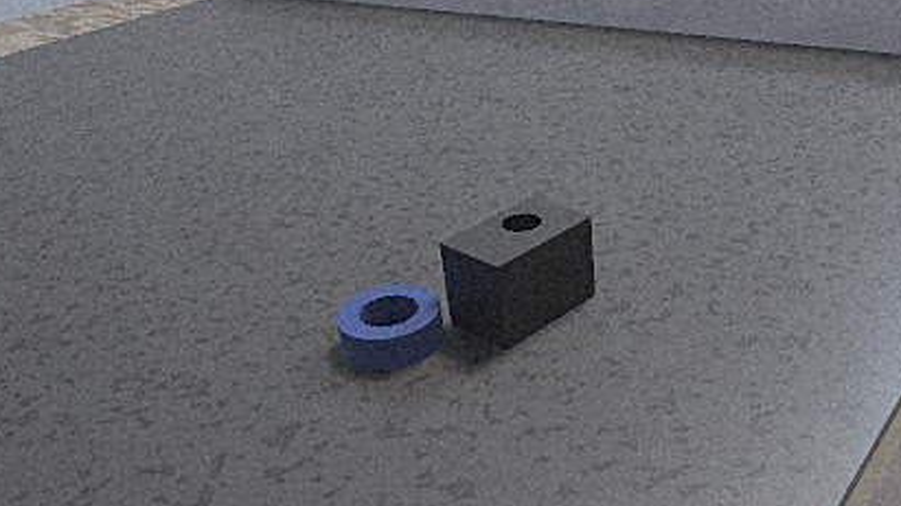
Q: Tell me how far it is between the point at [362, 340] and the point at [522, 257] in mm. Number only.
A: 91
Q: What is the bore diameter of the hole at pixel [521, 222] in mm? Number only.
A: 22
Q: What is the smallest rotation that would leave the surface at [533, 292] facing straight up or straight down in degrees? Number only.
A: 90
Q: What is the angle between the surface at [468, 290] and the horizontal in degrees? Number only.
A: 90
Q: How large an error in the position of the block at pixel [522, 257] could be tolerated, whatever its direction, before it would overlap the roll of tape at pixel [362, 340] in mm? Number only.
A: 5
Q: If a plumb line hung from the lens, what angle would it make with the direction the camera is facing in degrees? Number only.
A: 63
